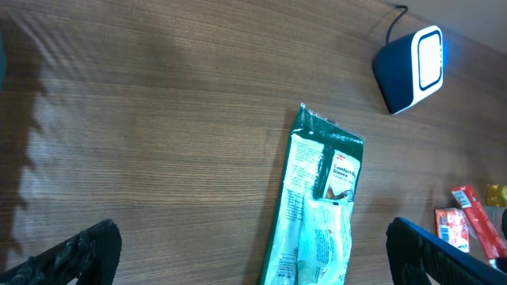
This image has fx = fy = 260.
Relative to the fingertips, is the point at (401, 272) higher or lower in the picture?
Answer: lower
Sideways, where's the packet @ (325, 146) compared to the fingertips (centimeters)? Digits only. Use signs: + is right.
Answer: +10.1
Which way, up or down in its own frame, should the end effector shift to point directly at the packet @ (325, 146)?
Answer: down
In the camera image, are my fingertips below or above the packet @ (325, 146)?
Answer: below
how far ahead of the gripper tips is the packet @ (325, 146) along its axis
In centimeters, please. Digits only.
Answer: 26.0
